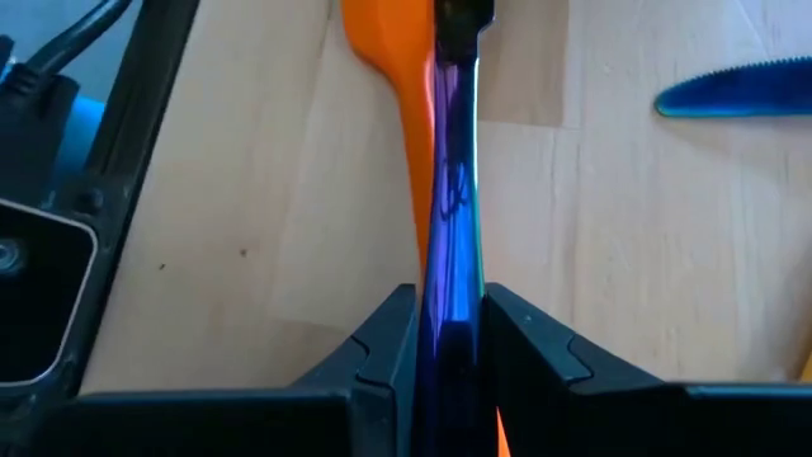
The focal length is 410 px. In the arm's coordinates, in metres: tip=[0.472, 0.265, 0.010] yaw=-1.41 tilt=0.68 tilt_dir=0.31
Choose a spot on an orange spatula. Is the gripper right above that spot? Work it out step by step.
Orange spatula: at (400, 64)
Going straight down, the gripper lands at: (453, 297)
Offset right in the picture ≈ -0.013 m
Offset up in the picture ≈ 0.066 m
Picture right, in the arm's axes = (cos(yaw), sin(yaw)) = (cos(-1.41), sin(-1.41)) = (0.160, -0.987)
Picture up, in the arm's axes = (-sin(yaw), cos(yaw)) = (0.987, 0.160)
Move = offset right × picture right + offset up × picture up = -0.013 × (0.160, -0.987) + 0.066 × (0.987, 0.160) = (0.063, 0.023) m
Goal = tip + move = (0.472, 0.265) + (0.063, 0.023) = (0.535, 0.288) m
Length of the move = √(0.063² + 0.023²) = 0.067 m
Lined up (within 0.02 m)? 0.067 ≥ 0.02, so no
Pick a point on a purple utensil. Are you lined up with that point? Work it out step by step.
Purple utensil: at (452, 217)
Going straight down, the gripper lands at: (453, 297)
Offset right in the picture ≈ 0.001 m
Offset up in the picture ≈ 0.016 m
Picture right, in the arm's axes = (cos(yaw), sin(yaw)) = (cos(-1.41), sin(-1.41)) = (0.160, -0.987)
Picture up, in the arm's axes = (-sin(yaw), cos(yaw)) = (0.987, 0.160)
Move = offset right × picture right + offset up × picture up = 0.001 × (0.160, -0.987) + 0.016 × (0.987, 0.160) = (0.016, 0.002) m
Goal = tip + move = (0.472, 0.265) + (0.016, 0.002) = (0.488, 0.267) m
Length of the move = √(0.016² + 0.002²) = 0.016 m
Lined up (within 0.02 m)? 0.016 < 0.02, so yes
